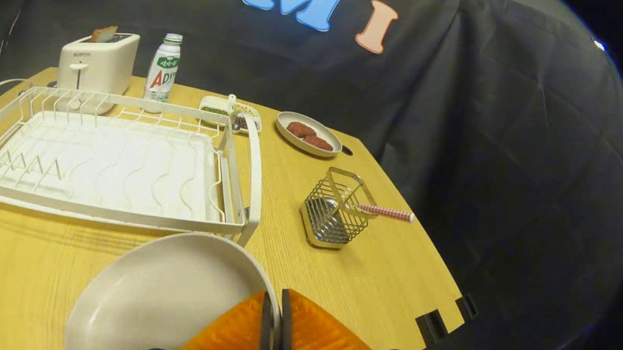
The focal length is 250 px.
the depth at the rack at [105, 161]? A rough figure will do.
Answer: 27 cm.
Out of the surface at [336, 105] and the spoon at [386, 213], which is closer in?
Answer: The spoon at [386, 213].
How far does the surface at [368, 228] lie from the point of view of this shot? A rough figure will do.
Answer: 48 cm.
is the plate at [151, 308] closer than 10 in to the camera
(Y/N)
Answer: Y.
